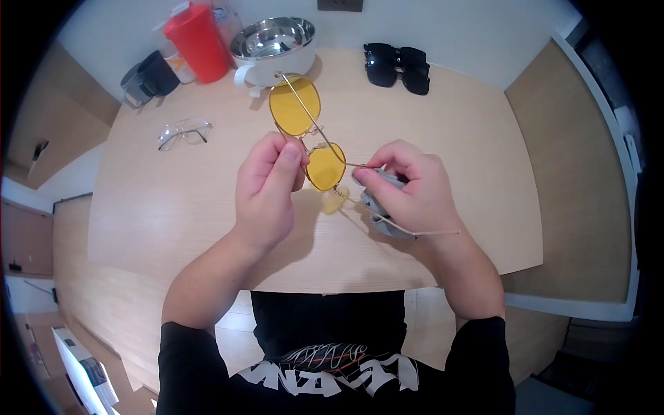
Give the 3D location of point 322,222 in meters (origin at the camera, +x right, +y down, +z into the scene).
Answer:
(-0.005, 0.002, 0.312)

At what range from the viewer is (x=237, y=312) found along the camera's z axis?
1.006 meters

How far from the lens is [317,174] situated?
1.064ft

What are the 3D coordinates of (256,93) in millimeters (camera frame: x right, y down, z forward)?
(-129, -236, 329)

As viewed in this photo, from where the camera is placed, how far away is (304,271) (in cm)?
30.1

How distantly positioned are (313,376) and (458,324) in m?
0.247

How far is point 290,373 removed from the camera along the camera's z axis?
0.827ft

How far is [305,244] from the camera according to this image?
307mm

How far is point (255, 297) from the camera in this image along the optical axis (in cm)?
53.4

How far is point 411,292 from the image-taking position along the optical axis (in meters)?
1.130

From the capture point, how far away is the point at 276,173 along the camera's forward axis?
17.5cm

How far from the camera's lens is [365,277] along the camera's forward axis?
30.2 centimetres

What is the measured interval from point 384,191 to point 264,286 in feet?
0.710

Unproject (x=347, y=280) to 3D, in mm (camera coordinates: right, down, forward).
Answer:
(31, 86, 298)
